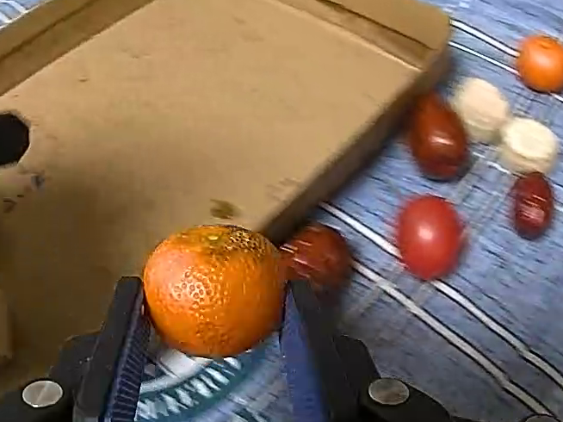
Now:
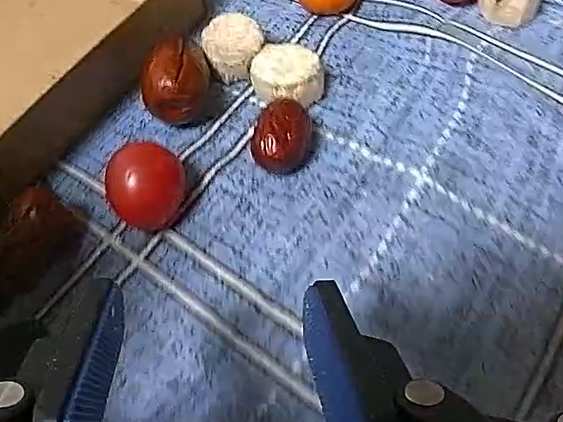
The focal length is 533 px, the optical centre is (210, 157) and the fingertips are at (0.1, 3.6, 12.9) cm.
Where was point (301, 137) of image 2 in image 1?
[552, 209]
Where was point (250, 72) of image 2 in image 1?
[500, 140]
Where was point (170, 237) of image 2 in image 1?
[440, 287]
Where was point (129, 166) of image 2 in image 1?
[423, 219]
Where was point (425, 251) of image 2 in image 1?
out of view
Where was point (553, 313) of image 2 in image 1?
out of view
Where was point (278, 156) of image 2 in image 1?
[539, 224]
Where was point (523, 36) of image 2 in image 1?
out of view
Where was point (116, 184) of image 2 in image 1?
[411, 235]
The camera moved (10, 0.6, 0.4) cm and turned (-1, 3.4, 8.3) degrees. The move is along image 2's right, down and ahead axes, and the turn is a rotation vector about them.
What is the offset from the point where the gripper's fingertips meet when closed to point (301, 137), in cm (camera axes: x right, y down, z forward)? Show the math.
In image 1: (552, 209)
Lens distortion: too large to triangulate
Estimated depth ≈ 19.3 cm
Right of the camera = (x - centre x) · depth / focal length = (301 - 210) · 19.3 / 533 = 3.3 cm
Down from the camera = (y - centre y) · depth / focal length = (137 - 157) · 19.3 / 533 = -0.7 cm
Offset = (right, down, depth) - fingertips = (3.3, -0.7, 19.3) - (0.1, 3.6, 12.9) = (3.2, -4.3, 6.4) cm
Between the fingers? no
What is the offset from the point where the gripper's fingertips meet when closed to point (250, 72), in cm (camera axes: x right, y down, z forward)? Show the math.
In image 1: (500, 140)
Lens distortion: too large to triangulate
Estimated depth ≈ 21.7 cm
Right of the camera = (x - centre x) · depth / focal length = (250 - 210) · 21.7 / 533 = 1.6 cm
Down from the camera = (y - centre y) · depth / focal length = (72 - 157) · 21.7 / 533 = -3.5 cm
Offset = (right, down, depth) - fingertips = (1.6, -3.5, 21.7) - (0.1, 3.6, 12.9) = (1.5, -7.1, 8.8) cm
Between the fingers? no
